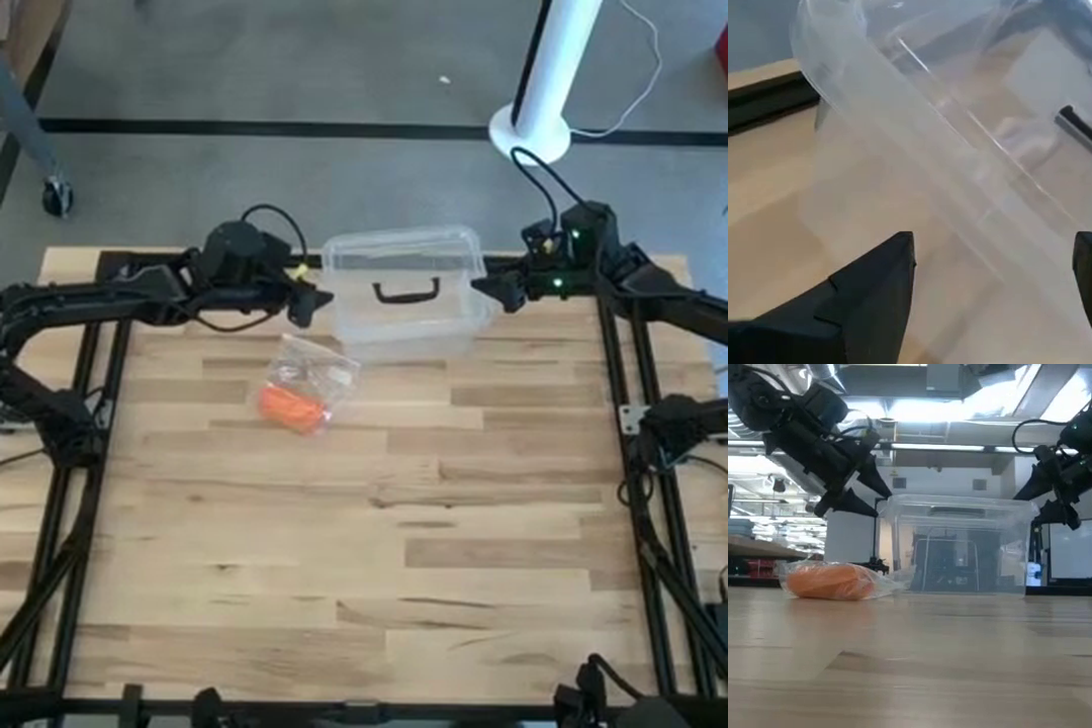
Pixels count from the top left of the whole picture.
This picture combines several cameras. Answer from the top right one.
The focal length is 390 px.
**Question:** distance camera the surface at (813, 32)
Answer in a sentence.
**Answer:** It's roughly 15.1 cm from the lens.

**Question:** What's the spatial distance between the surface at (740, 134) and the surface at (898, 206)? Tell me briefly.
**Answer:** roughly 11.9 cm

**Question:** Now find how far the surface at (784, 315) is from the surface at (784, 222). Tell me briefly.
**Answer:** ~19.8 cm

**Question:** Which is closer: the surface at (898, 206), the surface at (784, 315)? Tell me briefly.
**Answer:** Going with the surface at (784, 315).

**Question:** What's the distance from my viewpoint to the surface at (1000, 325)? Answer in a sentence.
**Answer:** The surface at (1000, 325) sits about 27.5 cm away.

